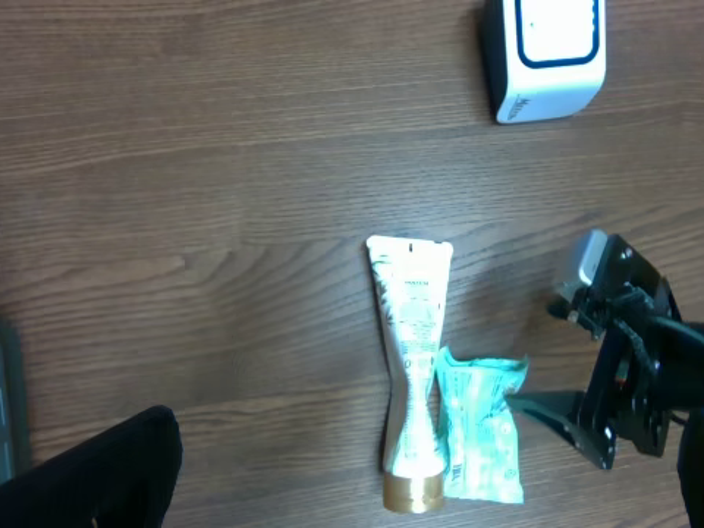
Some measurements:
How far must the end effector move forward until its tips are level with the white tube (centimeters)? Answer: 28.0 cm
The white tube, left or right of the fingertips, and how much (centimeters)? Answer: left: 0.9 cm
